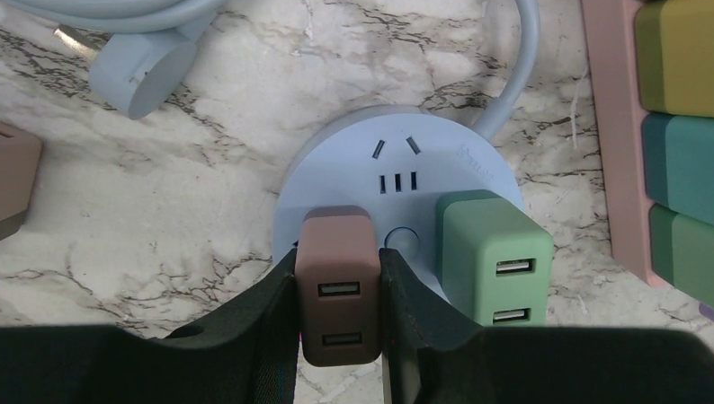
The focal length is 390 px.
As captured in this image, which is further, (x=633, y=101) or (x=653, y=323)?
(x=653, y=323)

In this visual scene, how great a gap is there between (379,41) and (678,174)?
0.427 ft

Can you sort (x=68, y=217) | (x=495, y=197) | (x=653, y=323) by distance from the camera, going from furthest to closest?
(x=653, y=323), (x=68, y=217), (x=495, y=197)

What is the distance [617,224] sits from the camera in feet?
0.645

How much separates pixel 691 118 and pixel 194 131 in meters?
0.193

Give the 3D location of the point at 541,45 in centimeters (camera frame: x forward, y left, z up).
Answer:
(17.2, -8.2, 7.0)

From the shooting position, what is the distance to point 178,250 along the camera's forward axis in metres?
0.185

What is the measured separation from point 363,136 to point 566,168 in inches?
4.49

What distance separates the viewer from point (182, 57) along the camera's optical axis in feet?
0.489

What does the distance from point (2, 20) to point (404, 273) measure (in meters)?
0.175

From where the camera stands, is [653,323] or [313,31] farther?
[653,323]

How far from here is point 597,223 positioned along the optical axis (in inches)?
8.09

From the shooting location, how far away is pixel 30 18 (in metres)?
0.149

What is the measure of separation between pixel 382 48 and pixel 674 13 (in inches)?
4.03

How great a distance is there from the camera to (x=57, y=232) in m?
0.176

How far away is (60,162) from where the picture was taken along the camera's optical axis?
0.166 metres

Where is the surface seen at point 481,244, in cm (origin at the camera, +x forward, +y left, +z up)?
(11.6, -3.8, -1.3)

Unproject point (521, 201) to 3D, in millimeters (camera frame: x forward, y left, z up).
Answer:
(154, -65, 0)

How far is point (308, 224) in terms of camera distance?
133 millimetres

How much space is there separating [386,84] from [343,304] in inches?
3.93

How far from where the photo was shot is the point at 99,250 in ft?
0.592

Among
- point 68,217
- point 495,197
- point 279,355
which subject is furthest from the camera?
point 68,217

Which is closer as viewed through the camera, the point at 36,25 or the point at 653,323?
the point at 36,25
